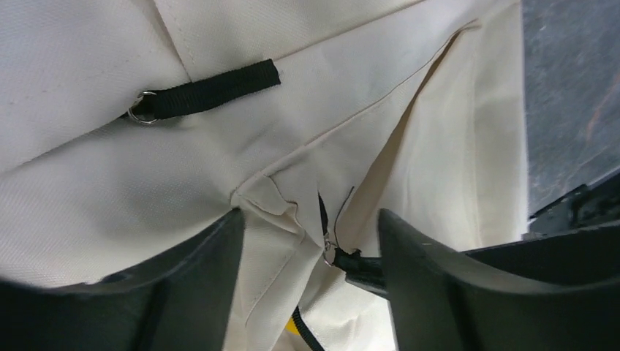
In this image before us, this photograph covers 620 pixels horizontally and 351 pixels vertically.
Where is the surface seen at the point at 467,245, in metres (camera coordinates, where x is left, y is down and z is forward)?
(-0.123, 0.055, 0.253)

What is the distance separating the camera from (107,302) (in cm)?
5.0

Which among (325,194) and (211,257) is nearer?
(211,257)

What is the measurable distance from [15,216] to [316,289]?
136mm

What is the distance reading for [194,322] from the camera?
0.279 feet

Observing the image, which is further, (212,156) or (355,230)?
(355,230)

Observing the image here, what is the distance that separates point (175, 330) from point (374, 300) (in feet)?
0.496

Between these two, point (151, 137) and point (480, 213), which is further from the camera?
point (480, 213)

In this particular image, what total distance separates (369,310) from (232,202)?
0.391ft

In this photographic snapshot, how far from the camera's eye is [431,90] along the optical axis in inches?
7.19

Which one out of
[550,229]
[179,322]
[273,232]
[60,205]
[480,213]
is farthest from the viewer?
[550,229]

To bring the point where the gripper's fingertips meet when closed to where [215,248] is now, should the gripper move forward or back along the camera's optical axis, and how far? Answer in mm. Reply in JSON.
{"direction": "back", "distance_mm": 47}

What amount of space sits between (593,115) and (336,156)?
0.322 metres

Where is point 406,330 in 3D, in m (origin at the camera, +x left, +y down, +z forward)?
(-0.030, 0.051, 0.104)

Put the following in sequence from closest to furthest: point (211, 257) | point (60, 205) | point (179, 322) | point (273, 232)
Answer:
point (179, 322)
point (211, 257)
point (60, 205)
point (273, 232)

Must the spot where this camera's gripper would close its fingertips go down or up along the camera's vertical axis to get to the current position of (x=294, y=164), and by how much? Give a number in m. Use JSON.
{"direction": "up", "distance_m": 0.025}

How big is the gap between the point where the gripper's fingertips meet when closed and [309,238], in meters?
0.018

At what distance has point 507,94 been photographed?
0.210m

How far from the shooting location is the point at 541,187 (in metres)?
0.337

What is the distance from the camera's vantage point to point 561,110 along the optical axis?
305 millimetres

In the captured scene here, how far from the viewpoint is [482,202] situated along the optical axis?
0.243m

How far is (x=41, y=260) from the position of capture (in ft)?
0.404

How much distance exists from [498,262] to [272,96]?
11.2 centimetres

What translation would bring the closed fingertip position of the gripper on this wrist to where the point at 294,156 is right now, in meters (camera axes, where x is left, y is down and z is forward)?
(0.008, -0.028, 0.002)

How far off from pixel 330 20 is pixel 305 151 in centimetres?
6.1

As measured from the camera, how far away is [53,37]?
0.110 metres

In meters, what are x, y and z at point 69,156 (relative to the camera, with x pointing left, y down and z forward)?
(0.093, -0.008, 0.118)
